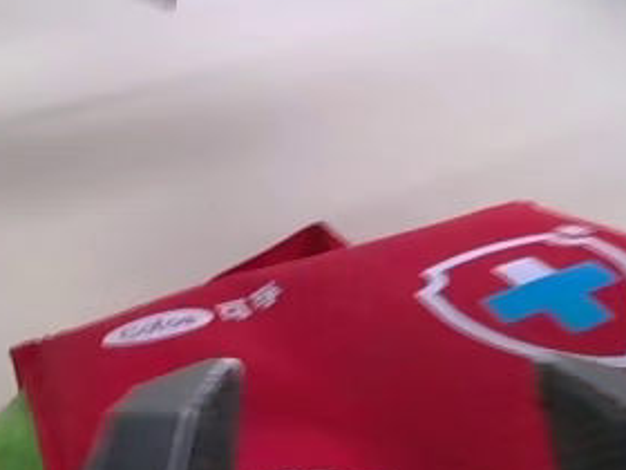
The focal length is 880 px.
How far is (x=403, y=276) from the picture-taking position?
22.4cm

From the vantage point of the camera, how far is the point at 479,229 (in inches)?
9.66

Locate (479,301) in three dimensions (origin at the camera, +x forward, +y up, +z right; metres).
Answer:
(0.213, -0.016, 0.040)

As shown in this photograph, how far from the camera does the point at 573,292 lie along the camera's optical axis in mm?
215

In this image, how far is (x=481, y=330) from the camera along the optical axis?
203 millimetres

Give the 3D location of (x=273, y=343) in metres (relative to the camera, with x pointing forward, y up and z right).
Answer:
(0.209, -0.026, -0.010)

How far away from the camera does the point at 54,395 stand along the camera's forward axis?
20.4 cm

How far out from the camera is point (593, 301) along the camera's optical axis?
21.2 cm

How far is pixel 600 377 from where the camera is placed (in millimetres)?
85

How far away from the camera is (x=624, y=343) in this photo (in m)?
0.198

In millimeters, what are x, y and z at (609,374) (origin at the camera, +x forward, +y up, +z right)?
(86, -14, 30)

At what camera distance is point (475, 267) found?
0.744ft
